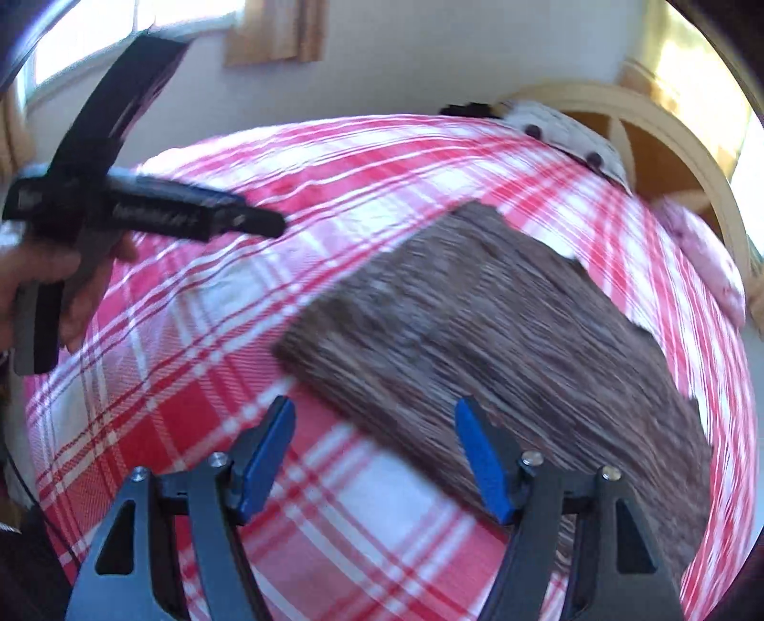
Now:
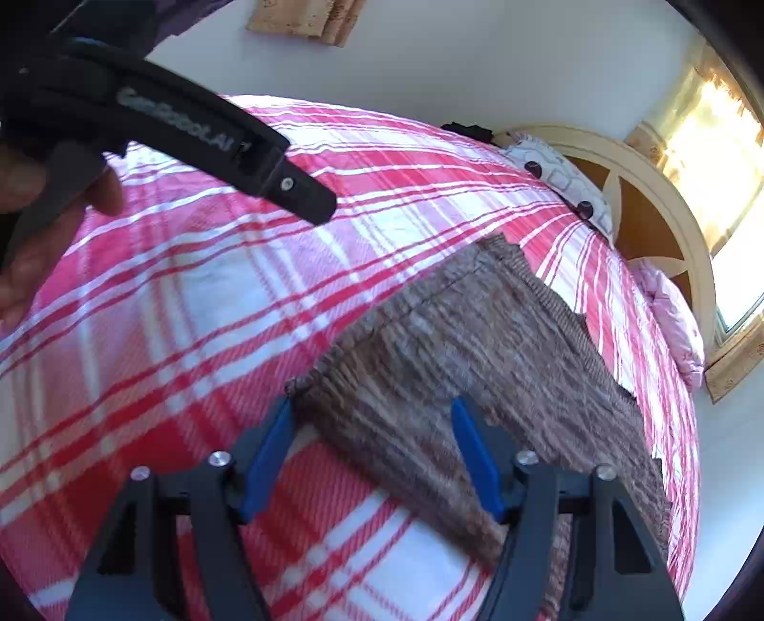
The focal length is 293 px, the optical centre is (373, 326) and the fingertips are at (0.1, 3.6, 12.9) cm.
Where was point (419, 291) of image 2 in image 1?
[383, 261]
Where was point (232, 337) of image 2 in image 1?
[236, 320]
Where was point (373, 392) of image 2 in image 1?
[336, 342]
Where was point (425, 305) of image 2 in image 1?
[386, 272]
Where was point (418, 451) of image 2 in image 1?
[379, 385]
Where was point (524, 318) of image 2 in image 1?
[499, 268]
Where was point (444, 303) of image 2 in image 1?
[405, 267]
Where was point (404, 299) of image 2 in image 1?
[364, 270]
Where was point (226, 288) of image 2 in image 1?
[231, 289]
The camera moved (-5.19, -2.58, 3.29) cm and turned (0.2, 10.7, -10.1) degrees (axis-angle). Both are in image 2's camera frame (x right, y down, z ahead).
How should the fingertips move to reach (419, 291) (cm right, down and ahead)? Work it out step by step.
In image 1: (383, 261)
Lens distortion: small
With the camera's turn undone = (383, 261) rotated by (-0.2, -10.7, 10.1) degrees = (340, 260)
Disparity in x = 340 - 419 = -79 px
Pixels from centre = 340 - 373 = -33 px
Depth = (focal length × move right - pixels from centre × move ahead) / disparity = (293 × (-5.19) - (-33) × 3.29) / (-79) = (-1520.67 - (-108.57)) / (-79) = -1412.1 / (-79) = 17.9 cm
Right of the camera = (x - centre x) × depth / focal length = (419 - 373) × 17.9 / 293 = 2.8 cm
Down from the camera = (y - centre y) × depth / focal length = (291 - 326) × 17.9 / 293 = -2.1 cm
Offset = (right, down, depth) - fingertips = (2.8, -2.1, 17.9) - (0.1, 3.6, 12.9) = (2.7, -5.7, 5.0) cm
Between the fingers? no
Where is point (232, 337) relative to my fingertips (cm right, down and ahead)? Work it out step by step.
In image 1: (236, 320)
Lens distortion: small
With the camera's turn undone = (236, 320) rotated by (-0.2, -10.7, 10.1) degrees = (166, 289)
Disparity in x = 166 - 232 = -66 px
Pixels from centre = 166 - 373 = -207 px
Depth = (focal length × move right - pixels from centre × move ahead) / disparity = (293 × (-5.19) - (-207) × 3.29) / (-66) = (-1520.67 - (-681.03)) / (-66) = -839.64 / (-66) = 12.7 cm
Right of the camera ≈ -6.6 cm
Down from the camera ≈ 0.5 cm
Offset = (right, down, depth) - fingertips = (-6.6, 0.5, 12.7) - (0.1, 3.6, 12.9) = (-6.7, -3.1, -0.2) cm
Between the fingers? no
